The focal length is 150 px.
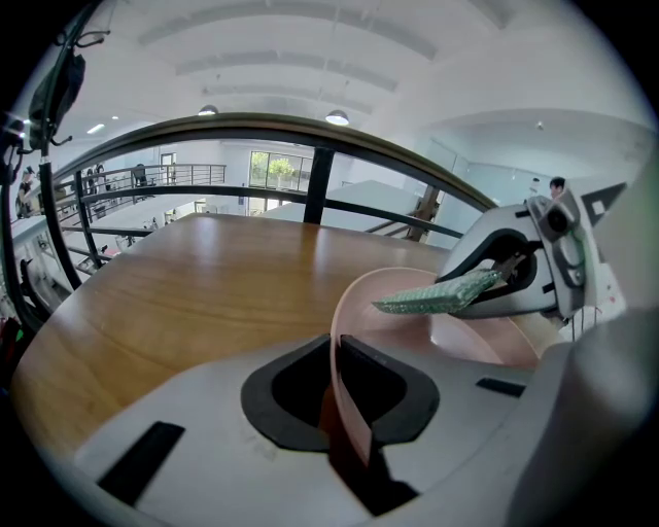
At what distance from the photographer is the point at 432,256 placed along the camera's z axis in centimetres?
42.0

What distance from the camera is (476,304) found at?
0.346 feet

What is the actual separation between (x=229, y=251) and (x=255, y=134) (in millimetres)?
370

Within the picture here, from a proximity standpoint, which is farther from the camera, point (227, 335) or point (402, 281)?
point (402, 281)

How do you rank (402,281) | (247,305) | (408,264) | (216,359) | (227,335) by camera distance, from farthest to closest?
(408,264)
(402,281)
(247,305)
(227,335)
(216,359)

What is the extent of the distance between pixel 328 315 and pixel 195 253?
0.226 m

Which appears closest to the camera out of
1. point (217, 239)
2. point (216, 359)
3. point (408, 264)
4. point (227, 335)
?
point (216, 359)

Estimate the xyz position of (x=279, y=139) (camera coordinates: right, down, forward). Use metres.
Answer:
(-0.156, -0.350, 0.364)

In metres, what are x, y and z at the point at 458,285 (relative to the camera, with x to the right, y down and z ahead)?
(0.084, 0.016, 0.088)

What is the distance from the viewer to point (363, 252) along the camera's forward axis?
0.330 meters

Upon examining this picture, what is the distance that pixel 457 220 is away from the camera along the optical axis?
9.828ft

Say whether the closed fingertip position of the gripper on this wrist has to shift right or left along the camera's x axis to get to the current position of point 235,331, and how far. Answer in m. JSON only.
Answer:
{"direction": "left", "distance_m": 0.096}

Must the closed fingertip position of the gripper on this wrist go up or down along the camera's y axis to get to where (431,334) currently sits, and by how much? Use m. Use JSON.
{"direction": "down", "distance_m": 0.031}

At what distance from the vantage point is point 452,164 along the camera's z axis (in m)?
2.786

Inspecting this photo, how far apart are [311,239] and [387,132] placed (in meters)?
4.439

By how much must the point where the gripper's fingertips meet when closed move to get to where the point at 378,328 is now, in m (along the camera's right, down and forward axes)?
(0.036, 0.014, 0.035)

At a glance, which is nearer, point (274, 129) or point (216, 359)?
point (216, 359)

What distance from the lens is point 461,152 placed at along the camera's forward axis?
102.31 inches

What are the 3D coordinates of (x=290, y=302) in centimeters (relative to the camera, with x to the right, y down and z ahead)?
(-4.8, 4.5, 16.6)

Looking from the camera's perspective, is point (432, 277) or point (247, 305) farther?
point (432, 277)

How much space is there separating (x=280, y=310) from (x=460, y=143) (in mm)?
4632

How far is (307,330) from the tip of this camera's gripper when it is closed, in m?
0.044

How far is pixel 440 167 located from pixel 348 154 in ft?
1.169

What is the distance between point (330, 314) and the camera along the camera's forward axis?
0.531 feet

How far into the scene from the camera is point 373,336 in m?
0.139

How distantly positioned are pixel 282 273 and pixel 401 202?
2350 mm

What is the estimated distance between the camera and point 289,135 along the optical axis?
0.359 m
